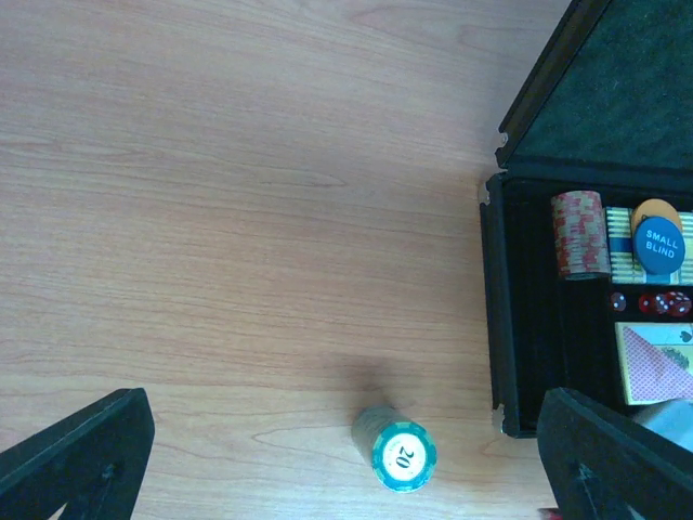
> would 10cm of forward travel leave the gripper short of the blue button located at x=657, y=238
yes
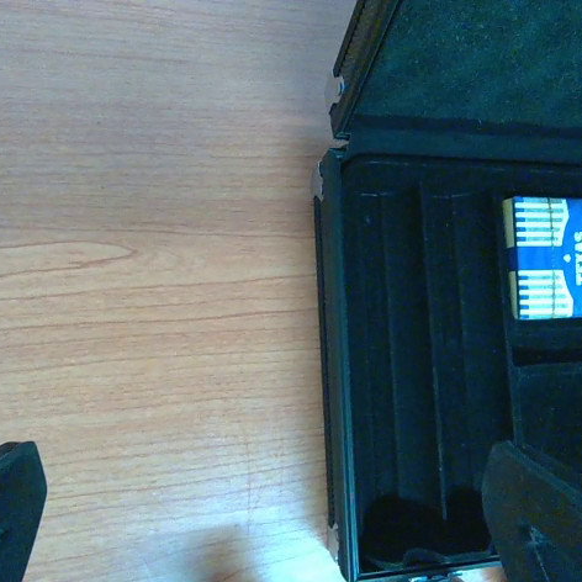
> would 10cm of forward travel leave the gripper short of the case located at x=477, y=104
yes
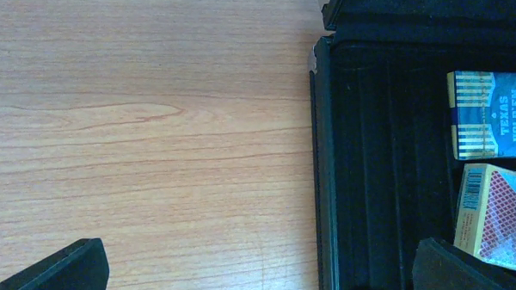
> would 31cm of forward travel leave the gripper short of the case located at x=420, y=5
no
